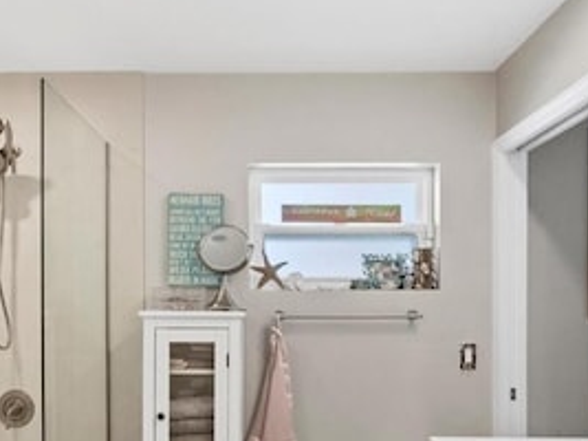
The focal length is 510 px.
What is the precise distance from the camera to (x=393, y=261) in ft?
8.14

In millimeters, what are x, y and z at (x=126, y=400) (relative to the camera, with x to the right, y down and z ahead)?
(-803, 863, 2269)

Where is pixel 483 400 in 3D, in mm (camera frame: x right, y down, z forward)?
(881, 864, 2353)

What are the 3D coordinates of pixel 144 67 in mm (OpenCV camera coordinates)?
(-709, -678, 2468)

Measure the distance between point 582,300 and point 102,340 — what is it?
2.31 meters

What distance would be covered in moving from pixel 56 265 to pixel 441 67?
74.9 inches

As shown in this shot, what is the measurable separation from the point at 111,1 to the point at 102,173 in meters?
0.73

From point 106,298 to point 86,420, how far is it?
1.89 ft

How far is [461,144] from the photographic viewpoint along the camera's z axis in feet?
8.39

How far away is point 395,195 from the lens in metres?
2.58

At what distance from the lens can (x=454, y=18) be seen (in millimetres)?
2136

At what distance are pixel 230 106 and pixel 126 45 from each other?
1.71 feet

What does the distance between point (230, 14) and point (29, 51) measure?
96 cm

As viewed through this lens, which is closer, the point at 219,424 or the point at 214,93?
the point at 219,424

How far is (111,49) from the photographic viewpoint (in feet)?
7.55

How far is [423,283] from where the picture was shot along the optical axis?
2451mm

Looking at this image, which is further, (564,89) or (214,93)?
(214,93)

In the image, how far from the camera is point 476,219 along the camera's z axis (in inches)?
98.3

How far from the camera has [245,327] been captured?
91.8 inches

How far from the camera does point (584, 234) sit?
2581mm
